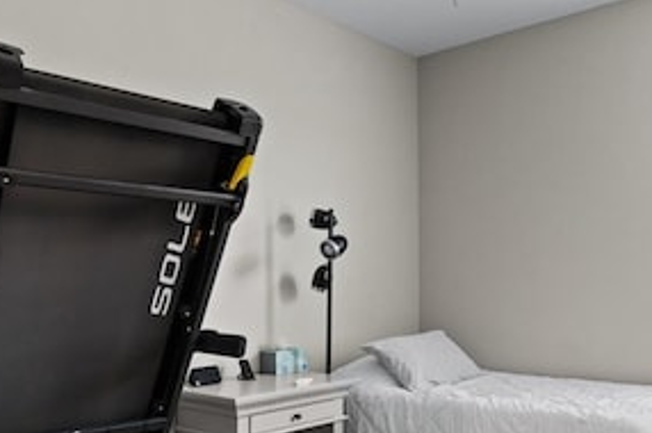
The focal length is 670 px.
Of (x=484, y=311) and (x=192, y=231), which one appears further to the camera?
(x=484, y=311)

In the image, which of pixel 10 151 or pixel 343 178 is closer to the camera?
pixel 10 151

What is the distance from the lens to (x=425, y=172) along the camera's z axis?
459 centimetres

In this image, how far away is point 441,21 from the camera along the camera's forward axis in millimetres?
4060

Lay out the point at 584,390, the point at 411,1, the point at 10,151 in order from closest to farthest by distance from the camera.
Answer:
the point at 10,151 → the point at 584,390 → the point at 411,1

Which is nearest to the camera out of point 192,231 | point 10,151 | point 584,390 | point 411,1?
point 10,151

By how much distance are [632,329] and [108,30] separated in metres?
2.95

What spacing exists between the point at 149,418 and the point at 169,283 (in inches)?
18.3

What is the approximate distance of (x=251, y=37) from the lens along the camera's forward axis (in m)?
3.68

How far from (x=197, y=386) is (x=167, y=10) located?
1.74 metres

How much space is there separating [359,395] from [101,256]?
1.79 m

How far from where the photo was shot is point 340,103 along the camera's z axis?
4.12m

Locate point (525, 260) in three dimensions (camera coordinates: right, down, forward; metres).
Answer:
(1.22, 0.27, 3.95)

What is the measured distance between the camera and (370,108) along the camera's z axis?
433 centimetres

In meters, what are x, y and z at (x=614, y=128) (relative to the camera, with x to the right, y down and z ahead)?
(1.60, -0.48, 3.62)

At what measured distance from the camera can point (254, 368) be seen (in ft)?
11.4

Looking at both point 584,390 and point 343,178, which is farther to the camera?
point 343,178

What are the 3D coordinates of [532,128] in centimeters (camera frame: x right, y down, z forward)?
(126, -52, 401)

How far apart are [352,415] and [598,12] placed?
2.60 metres

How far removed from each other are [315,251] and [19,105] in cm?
228

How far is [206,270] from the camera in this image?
212 cm

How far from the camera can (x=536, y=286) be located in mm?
3881

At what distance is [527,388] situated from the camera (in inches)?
131
